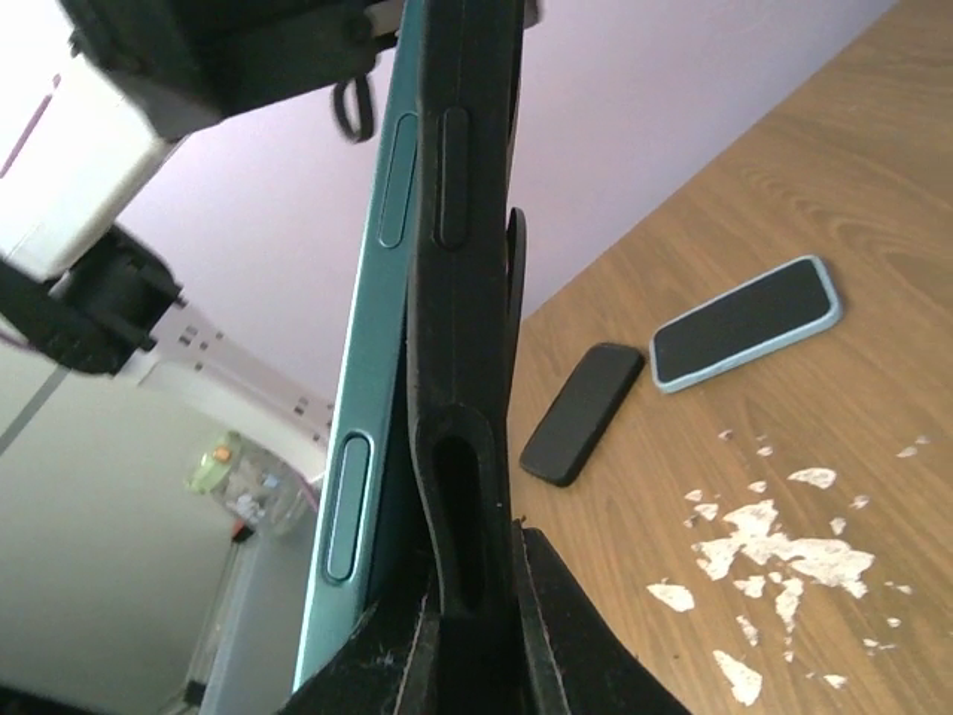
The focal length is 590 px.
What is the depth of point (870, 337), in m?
0.40
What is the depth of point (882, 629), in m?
0.30
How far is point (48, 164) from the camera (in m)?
0.32
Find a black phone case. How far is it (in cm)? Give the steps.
Position in the image: (584, 408)
Opposite edges: (540, 479), (620, 346)
Size in pixels = √((620 − 540)² + (479 − 346)²) = 155 px
Real size ≈ 15.0 cm
Distance from the camera = focal length × real size / size in pixels = 590 × 15.0 / 155 = 57.1 cm
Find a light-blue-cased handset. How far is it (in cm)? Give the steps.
Position in the image: (822, 321)
Opposite edges: (651, 362), (833, 284)
Size in pixels = √((833 − 651)² + (362 − 284)²) = 198 px
Real size ≈ 15.3 cm
Distance from the camera = focal length × real size / size in pixels = 590 × 15.3 / 198 = 45.6 cm
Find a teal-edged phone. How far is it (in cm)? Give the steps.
Position in the image: (789, 304)
Opposite edges: (651, 362), (833, 284)
Size in pixels = √((833 − 651)² + (362 − 284)²) = 198 px
Real size ≈ 15.3 cm
Distance from the camera = focal length × real size / size in pixels = 590 × 15.3 / 198 = 45.6 cm
